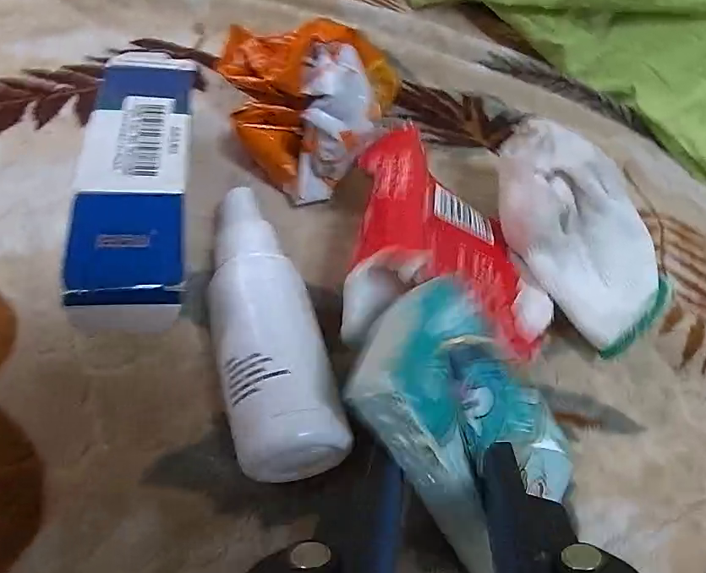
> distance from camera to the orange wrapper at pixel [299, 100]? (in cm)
around 18.5 cm
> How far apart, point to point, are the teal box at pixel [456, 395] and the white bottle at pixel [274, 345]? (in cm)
around 4.8 cm
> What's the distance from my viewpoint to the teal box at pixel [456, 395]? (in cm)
around 10.8 cm
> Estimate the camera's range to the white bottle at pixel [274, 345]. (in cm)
around 13.0 cm
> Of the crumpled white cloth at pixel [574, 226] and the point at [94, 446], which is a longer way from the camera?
the crumpled white cloth at pixel [574, 226]
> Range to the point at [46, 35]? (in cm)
around 22.5 cm
